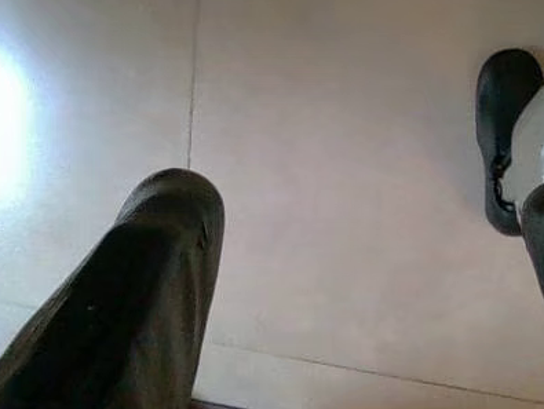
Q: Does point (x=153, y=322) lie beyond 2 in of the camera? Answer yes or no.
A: Yes.
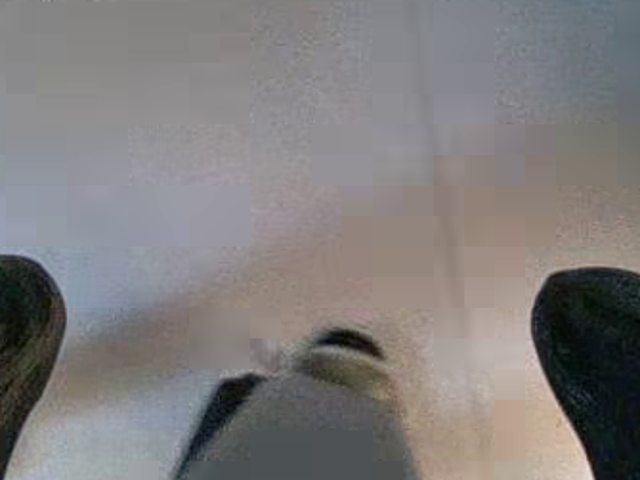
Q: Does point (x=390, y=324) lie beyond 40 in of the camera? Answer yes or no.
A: No.
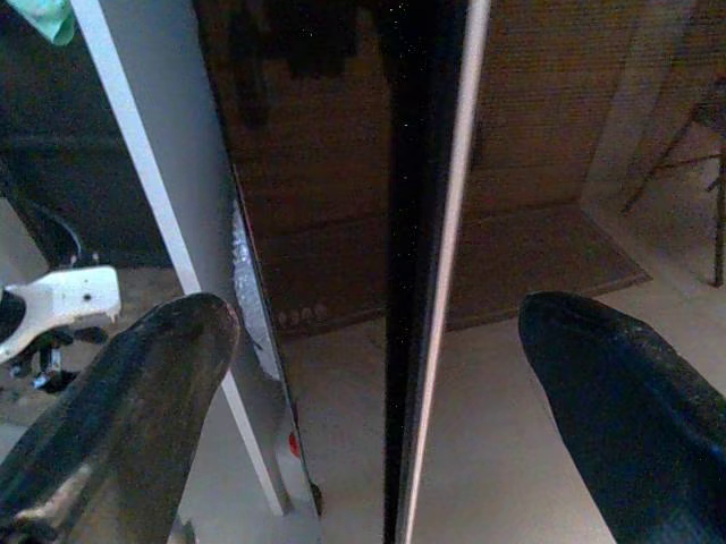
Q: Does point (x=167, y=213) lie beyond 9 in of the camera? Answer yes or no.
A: Yes.
